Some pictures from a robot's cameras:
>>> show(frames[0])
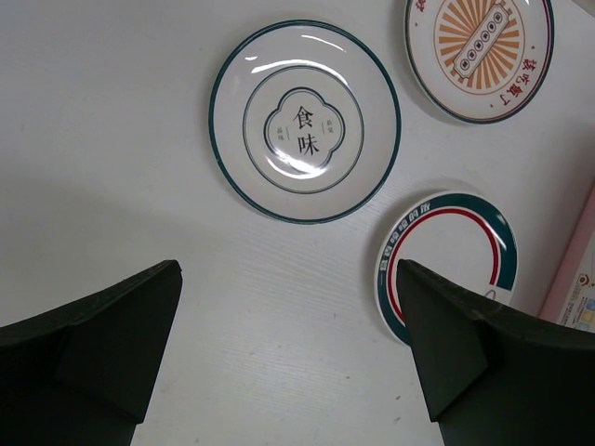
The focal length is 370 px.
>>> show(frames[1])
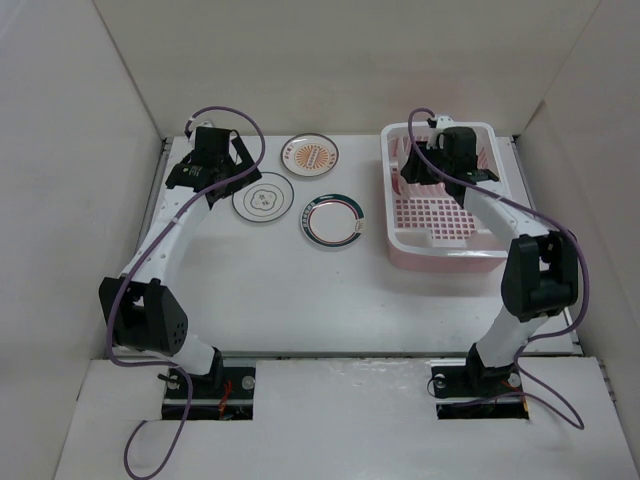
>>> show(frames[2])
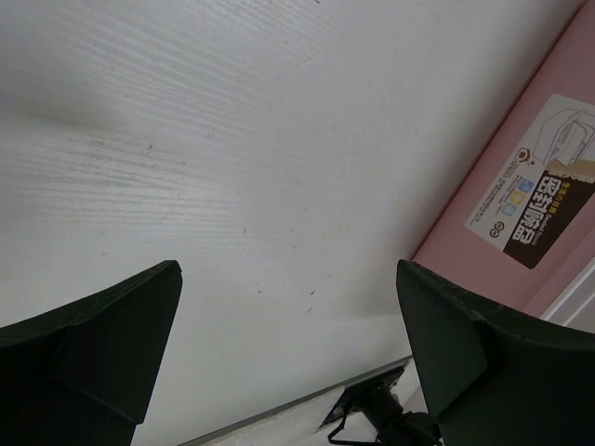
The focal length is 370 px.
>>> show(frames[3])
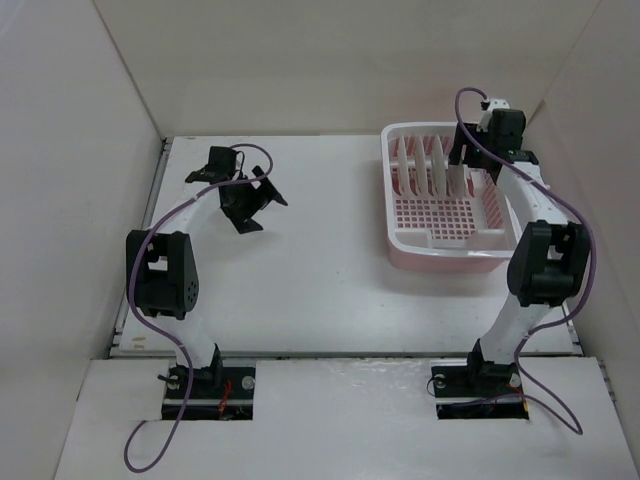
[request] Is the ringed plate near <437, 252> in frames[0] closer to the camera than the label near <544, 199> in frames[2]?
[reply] No.
